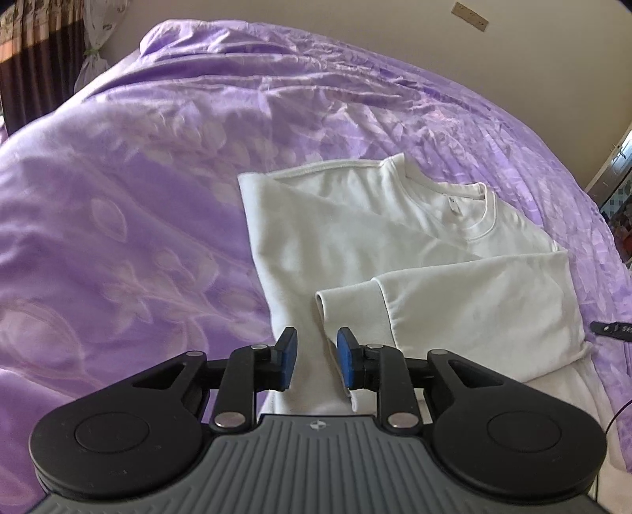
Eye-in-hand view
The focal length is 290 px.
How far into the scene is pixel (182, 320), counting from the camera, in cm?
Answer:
18.2 centimetres
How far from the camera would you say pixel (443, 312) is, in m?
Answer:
0.247 metres
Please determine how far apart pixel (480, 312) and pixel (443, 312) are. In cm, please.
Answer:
5.3 centimetres
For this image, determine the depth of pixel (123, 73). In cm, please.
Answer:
31.1 centimetres
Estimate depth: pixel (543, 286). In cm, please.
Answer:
31.5 centimetres
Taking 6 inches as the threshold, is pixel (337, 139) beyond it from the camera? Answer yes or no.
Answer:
yes
